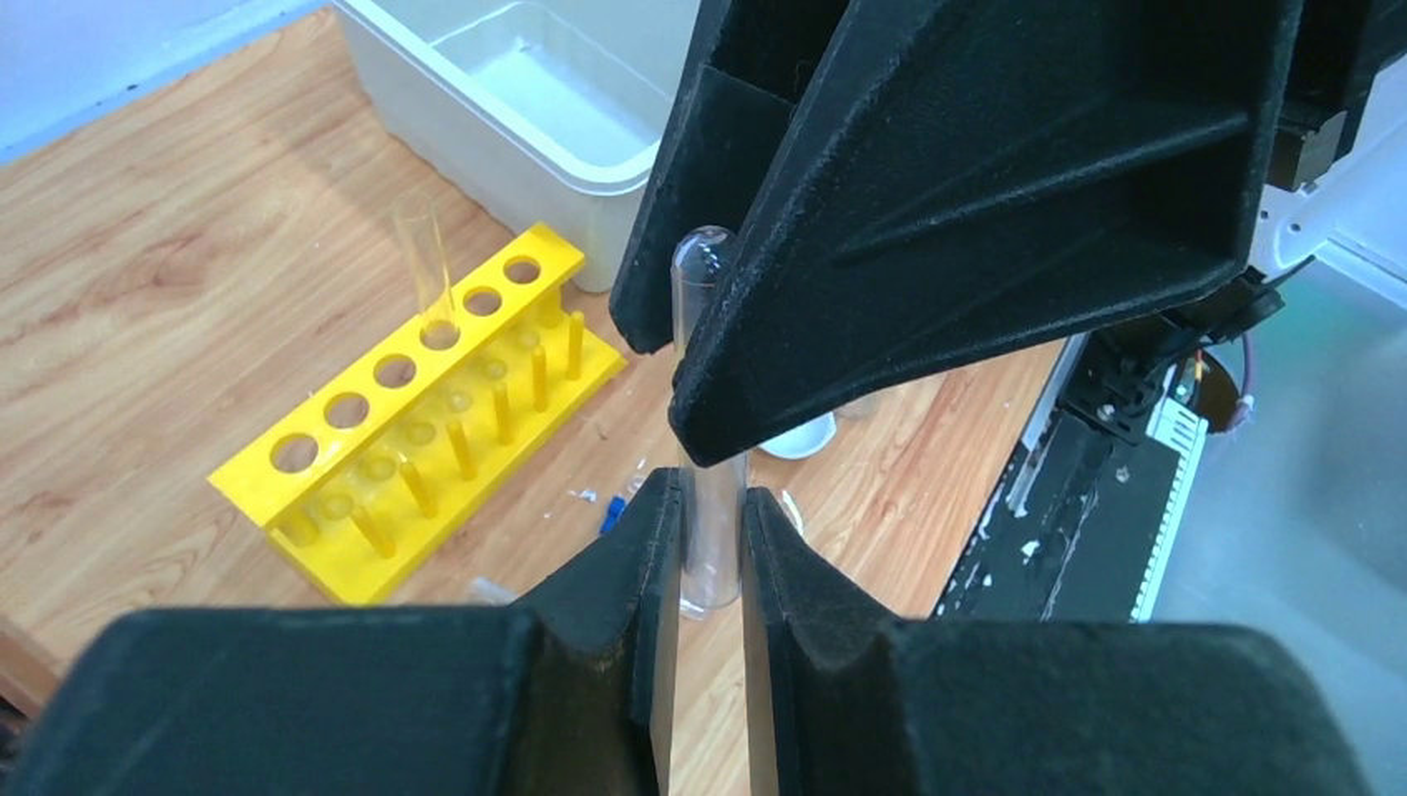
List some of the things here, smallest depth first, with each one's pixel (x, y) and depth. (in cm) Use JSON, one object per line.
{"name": "yellow test tube rack", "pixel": [372, 473], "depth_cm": 43.0}
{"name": "white plastic bin", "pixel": [553, 111], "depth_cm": 61.6}

